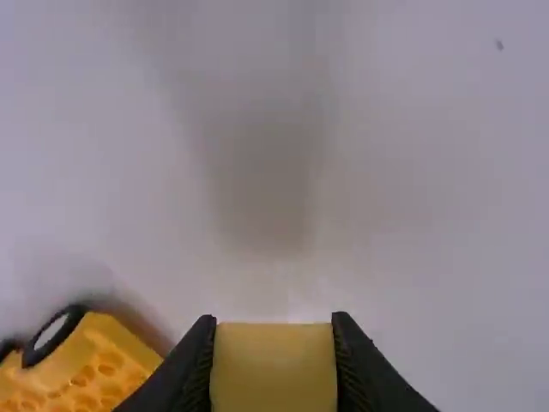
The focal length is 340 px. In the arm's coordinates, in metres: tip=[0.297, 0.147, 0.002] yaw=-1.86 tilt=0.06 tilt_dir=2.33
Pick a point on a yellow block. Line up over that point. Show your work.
Yellow block: at (274, 370)
Spot straight below the gripper: (278, 333)
Error right in the picture ≈ 0.000 m
Error up in the picture ≈ 0.001 m
Picture right, in the arm's axes = (cos(yaw), sin(yaw)) = (cos(-1.86), sin(-1.86)) = (-0.285, -0.958)
Picture up, in the arm's axes = (-sin(yaw), cos(yaw)) = (0.958, -0.285)
Move = error right * picture right + error up * picture up = 0.000 * (-0.285, -0.958) + 0.001 * (0.958, -0.285) = (0.001, 0.000) m
New position = tip + move = (0.297, 0.147) + (0.001, 0.000) = (0.298, 0.147) m
Distance to move = sqrt(0.001^2 + 0.000^2) = 0.001 m
Lined up before the move (within 0.02 m)? 0.001 < 0.02, so yes
